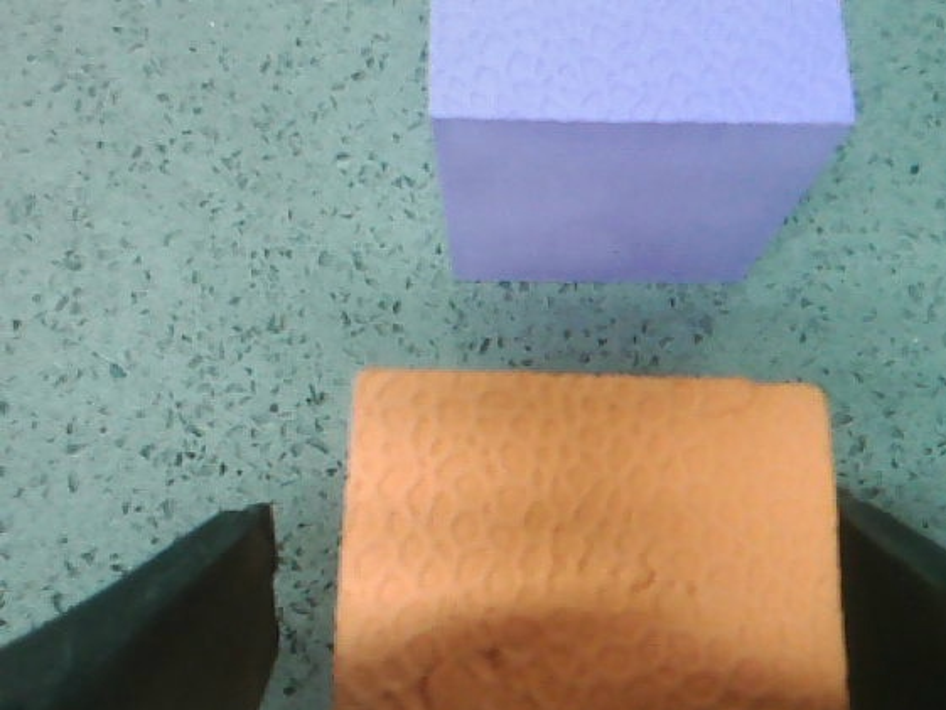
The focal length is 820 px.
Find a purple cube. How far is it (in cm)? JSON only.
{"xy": [624, 139], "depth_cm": 12.0}
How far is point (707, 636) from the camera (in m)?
0.095
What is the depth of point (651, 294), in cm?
17.3
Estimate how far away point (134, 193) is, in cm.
17.4
